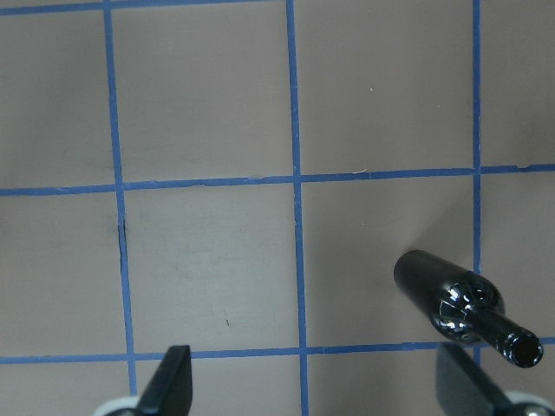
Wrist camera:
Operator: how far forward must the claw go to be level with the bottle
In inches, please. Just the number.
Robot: 8.2
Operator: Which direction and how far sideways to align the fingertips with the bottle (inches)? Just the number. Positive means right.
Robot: 6.2
